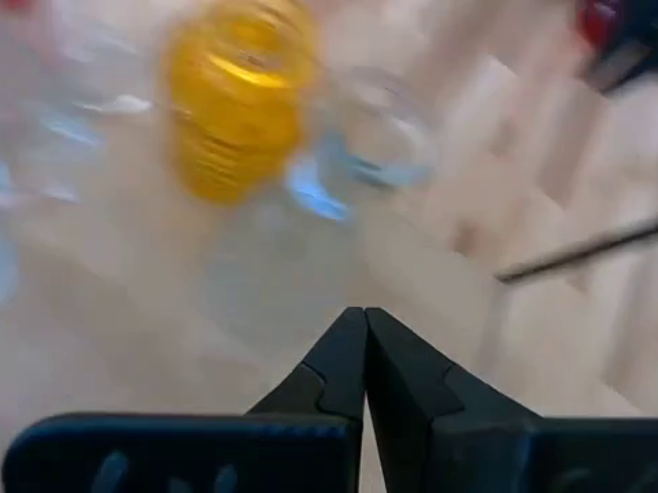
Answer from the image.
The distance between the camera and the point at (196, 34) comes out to 164 mm.
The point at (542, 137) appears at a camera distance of 420 mm.
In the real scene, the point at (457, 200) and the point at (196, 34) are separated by 252 mm, point to point.
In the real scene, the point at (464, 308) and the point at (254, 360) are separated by 133 mm, point to point.
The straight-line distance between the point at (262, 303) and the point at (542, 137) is 330 mm.
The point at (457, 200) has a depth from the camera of 360 mm.
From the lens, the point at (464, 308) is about 275 mm away.
